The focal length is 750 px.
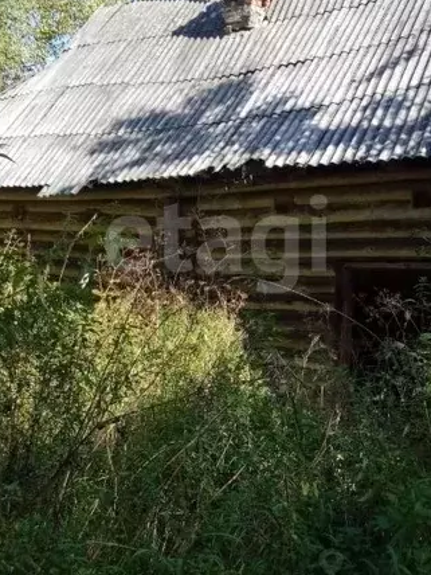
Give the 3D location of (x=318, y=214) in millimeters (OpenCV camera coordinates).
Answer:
(1086, -772, 7836)

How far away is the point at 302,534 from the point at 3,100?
36.8 ft

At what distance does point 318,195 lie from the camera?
7.80 metres

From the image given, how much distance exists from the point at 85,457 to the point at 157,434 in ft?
1.67

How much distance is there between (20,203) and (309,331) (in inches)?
202

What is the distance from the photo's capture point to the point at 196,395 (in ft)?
13.7

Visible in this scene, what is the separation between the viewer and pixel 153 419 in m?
4.00

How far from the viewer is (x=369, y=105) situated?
763cm

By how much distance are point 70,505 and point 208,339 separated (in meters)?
2.63

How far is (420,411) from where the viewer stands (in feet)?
12.9

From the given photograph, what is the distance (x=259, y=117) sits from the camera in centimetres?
848

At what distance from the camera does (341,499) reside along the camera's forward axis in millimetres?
3553

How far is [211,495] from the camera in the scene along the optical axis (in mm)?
3471

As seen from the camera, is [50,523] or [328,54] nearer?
[50,523]

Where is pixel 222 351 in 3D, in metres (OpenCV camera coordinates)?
(0.05, 0.46, 5.51)

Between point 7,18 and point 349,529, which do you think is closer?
point 349,529

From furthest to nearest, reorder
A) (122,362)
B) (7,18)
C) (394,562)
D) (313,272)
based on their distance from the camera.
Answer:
(7,18) > (313,272) > (122,362) > (394,562)

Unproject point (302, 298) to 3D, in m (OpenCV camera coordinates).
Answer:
(0.93, 0.12, 8.01)

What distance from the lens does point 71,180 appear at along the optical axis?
9205 millimetres

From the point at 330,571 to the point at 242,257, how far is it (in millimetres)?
5545

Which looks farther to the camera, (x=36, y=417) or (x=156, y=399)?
(x=156, y=399)

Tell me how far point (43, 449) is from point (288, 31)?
26.9 ft

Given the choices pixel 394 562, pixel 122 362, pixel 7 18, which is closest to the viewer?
pixel 394 562
